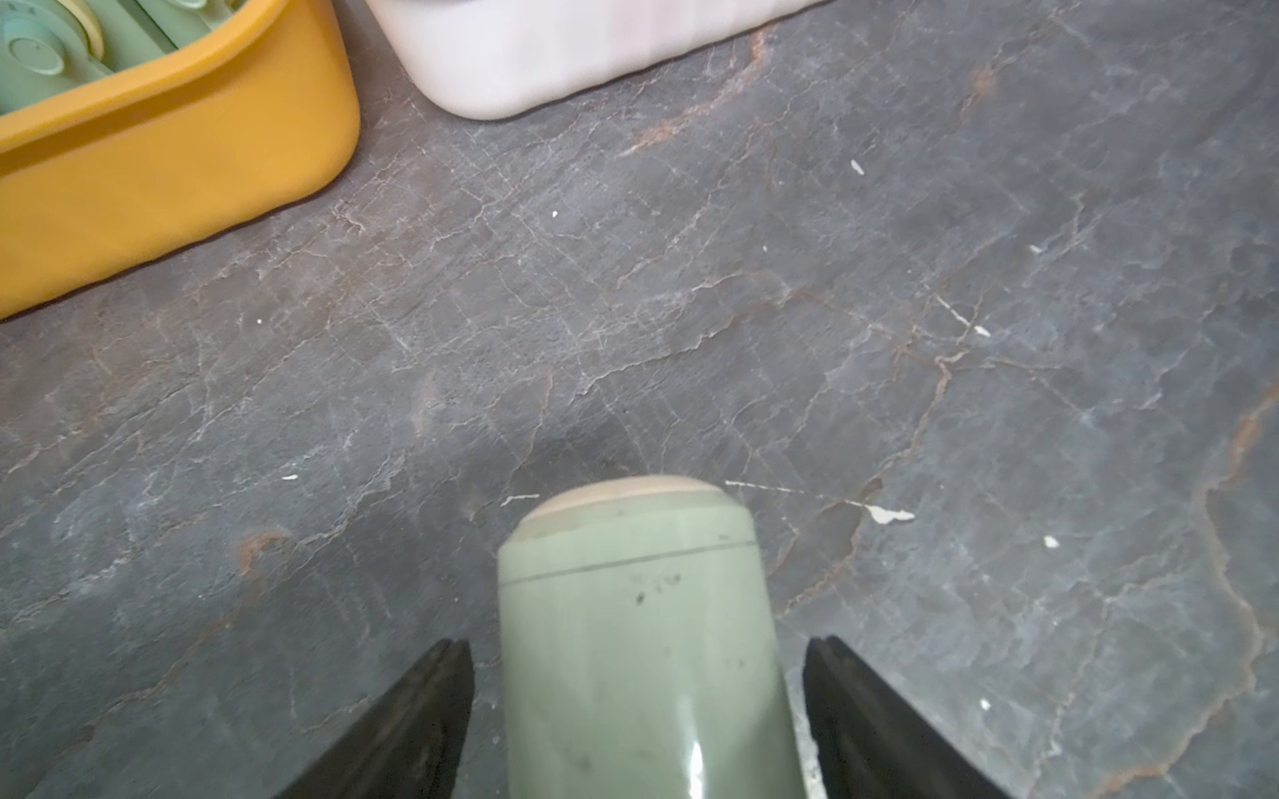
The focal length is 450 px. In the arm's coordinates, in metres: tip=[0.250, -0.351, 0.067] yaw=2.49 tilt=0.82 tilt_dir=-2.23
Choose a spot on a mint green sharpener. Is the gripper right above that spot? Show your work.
Mint green sharpener: at (646, 686)
Where the gripper would land: (635, 656)
Error right in the picture: about 0.001 m
Error up in the picture: about 0.000 m
Picture right, in the arm's axes = (cos(yaw), sin(yaw)) = (cos(2.49), sin(2.49)) = (-0.795, 0.606)
Picture up, in the arm's axes = (-sin(yaw), cos(yaw)) = (-0.606, -0.795)
Move = error right * picture right + error up * picture up = 0.001 * (-0.795, 0.606) + 0.000 * (-0.606, -0.795) = (-0.001, 0.001) m
New position = tip + move = (0.250, -0.351) + (-0.001, 0.001) = (0.249, -0.350) m
Length of the move = sqrt((-0.001)^2 + 0.001^2) = 0.001 m
Lined up (within 0.02 m)? 0.001 < 0.02, so yes
